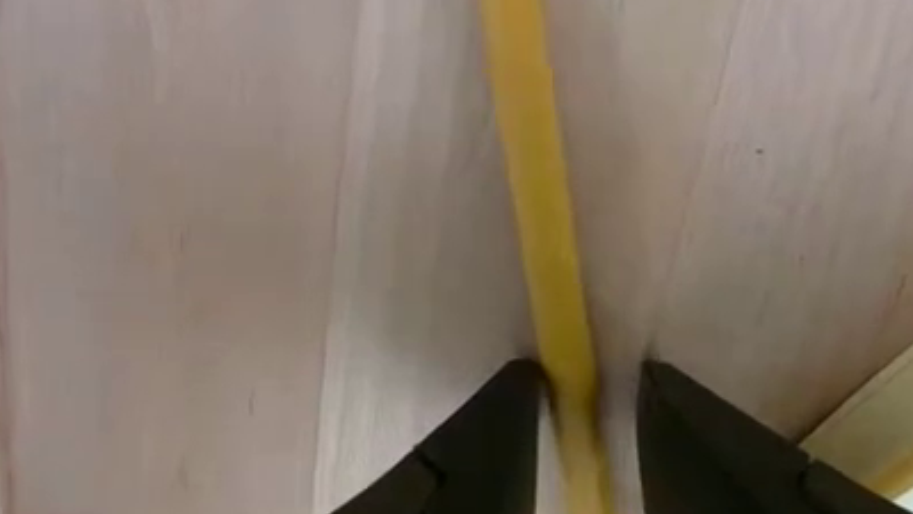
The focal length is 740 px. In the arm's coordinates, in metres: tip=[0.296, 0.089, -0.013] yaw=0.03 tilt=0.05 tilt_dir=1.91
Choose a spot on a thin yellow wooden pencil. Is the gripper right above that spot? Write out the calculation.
Thin yellow wooden pencil: at (537, 241)
Going straight down, the gripper lands at: (589, 397)
Offset right in the picture ≈ -0.007 m
Offset up in the picture ≈ 0.025 m
Picture right, in the arm's axes = (cos(yaw), sin(yaw)) = (cos(0.03), sin(0.03)) = (1.000, 0.030)
Picture up, in the arm's axes = (-sin(yaw), cos(yaw)) = (-0.030, 1.000)
Move = offset right × picture right + offset up × picture up = -0.007 × (1.000, 0.030) + 0.025 × (-0.030, 1.000) = (-0.008, 0.025) m
Target = tip + move = (0.296, 0.089) + (-0.008, 0.025) = (0.288, 0.114) m
Length of the move = √((-0.008)² + 0.025²) = 0.026 m
Lined up (within 0.02 m)? 0.026 ≥ 0.02, so no
